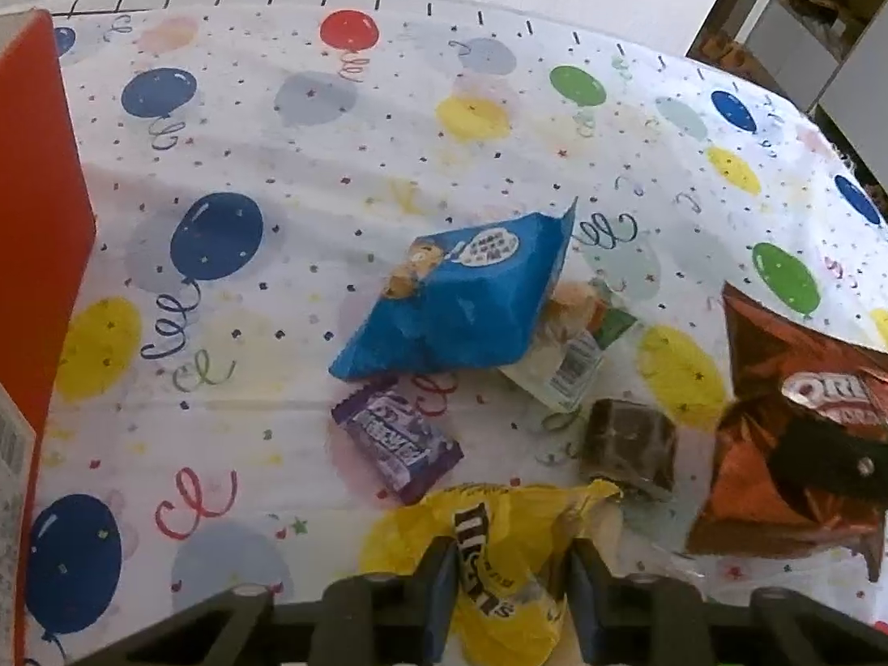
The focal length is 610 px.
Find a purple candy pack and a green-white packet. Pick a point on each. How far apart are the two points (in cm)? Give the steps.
Purple candy pack: at (399, 439), depth ≈ 19.2 cm
Green-white packet: at (569, 353), depth ≈ 20.1 cm
Difference in the image plane ≈ 6.2 cm
Depth difference = 20.1 − 19.2 = 0.9 cm
Distance = √(difference in the image plane² + depth difference²) = √(6.2² + 0.9²) = 6.3 cm
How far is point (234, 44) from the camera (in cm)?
28.4
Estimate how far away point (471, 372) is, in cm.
22.1
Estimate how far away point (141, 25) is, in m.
0.27
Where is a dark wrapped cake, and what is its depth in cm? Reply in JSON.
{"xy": [629, 443], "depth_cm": 19.9}
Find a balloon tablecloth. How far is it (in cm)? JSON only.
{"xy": [269, 127], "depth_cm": 25.6}
